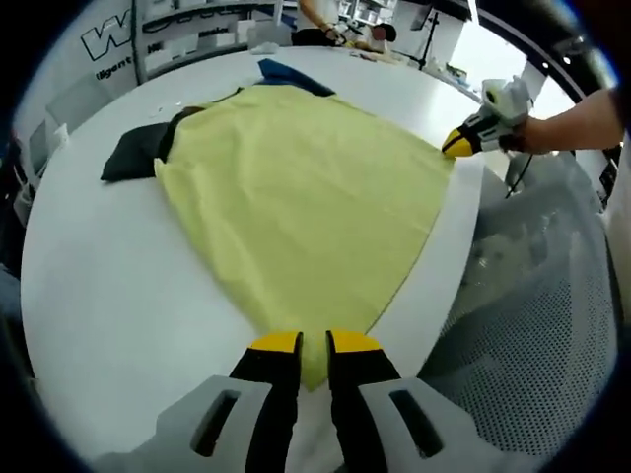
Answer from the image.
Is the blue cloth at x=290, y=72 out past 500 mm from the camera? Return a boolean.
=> False
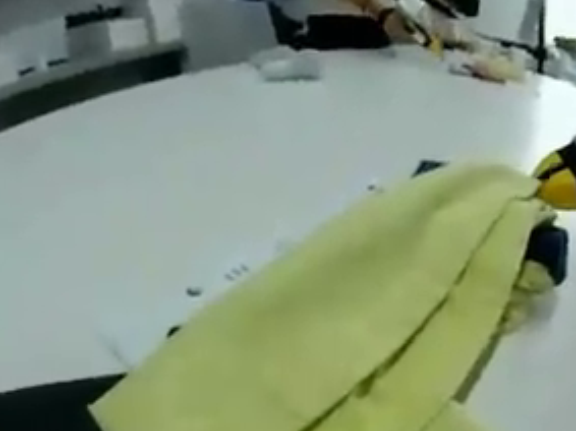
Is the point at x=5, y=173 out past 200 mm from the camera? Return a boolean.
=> True
